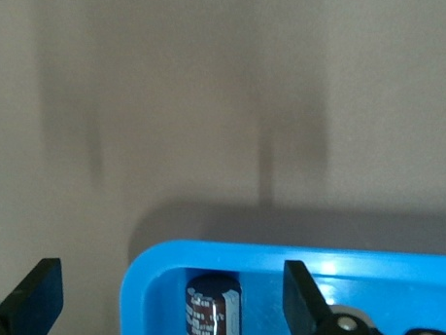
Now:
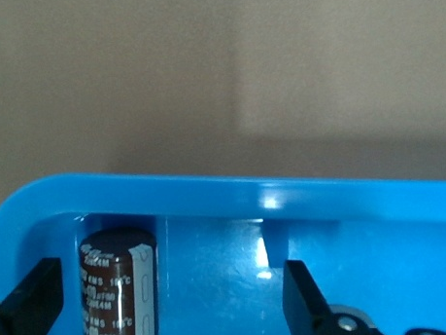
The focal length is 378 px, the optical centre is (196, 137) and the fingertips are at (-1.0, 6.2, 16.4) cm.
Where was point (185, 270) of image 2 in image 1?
[260, 310]
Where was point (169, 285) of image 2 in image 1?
[249, 321]
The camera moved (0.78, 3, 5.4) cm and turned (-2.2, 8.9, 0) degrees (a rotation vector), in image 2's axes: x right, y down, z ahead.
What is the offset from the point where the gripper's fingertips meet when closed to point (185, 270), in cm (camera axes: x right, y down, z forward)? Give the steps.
Same point in image 1: (260, 310)
Lens distortion: small
Corrected for the turn = (260, 310) rotated by (2.2, -8.9, 0) degrees = (200, 290)
Disparity in y = 290 - 270 = 20 px
Pixels from centre = 290 - 137 = 153 px
Depth = (focal length * move down - pixels from centre * move ahead) / disparity = (378 * 3 - 153 * 5.4) / 20 = (1134 - 826.2) / 20 = 307.8 / 20 = 15.4 cm
Right of the camera = (x - centre x) * depth / focal length = (185 - 196) * 15.4 / 378 = -0.4 cm
Down from the camera = (y - centre y) * depth / focal length = (270 - 137) * 15.4 / 378 = 5.4 cm
From the fingertips = (right, down, depth) - fingertips = (-0.4, 5.4, 15.4) - (-1.0, 6.2, 16.4) = (0.6, -0.8, -1.0) cm
Would the fingertips close on that exact spot? yes
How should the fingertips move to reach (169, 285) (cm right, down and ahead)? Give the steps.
Same point in image 1: (249, 321)
Lens distortion: small
Corrected for the turn = (249, 321) rotated by (2.2, -8.9, 0) degrees = (190, 302)
Disparity in x = 190 - 169 = 21 px
Pixels from centre = 190 - 196 = -6 px
Depth = (focal length * move right - pixels from centre * move ahead) / disparity = (378 * 0.78 - (-6) * 5.4) / 21 = (294.84 - (-32.4)) / 21 = 327.24 / 21 = 15.6 cm
Right of the camera = (x - centre x) * depth / focal length = (169 - 196) * 15.6 / 378 = -1.1 cm
Down from the camera = (y - centre y) * depth / focal length = (285 - 137) * 15.6 / 378 = 6.1 cm
From the fingertips = (right, down, depth) - fingertips = (-1.1, 6.1, 15.6) - (-1.0, 6.2, 16.4) = (-0.1, -0.1, -0.8) cm
Would the fingertips close on that exact spot? yes
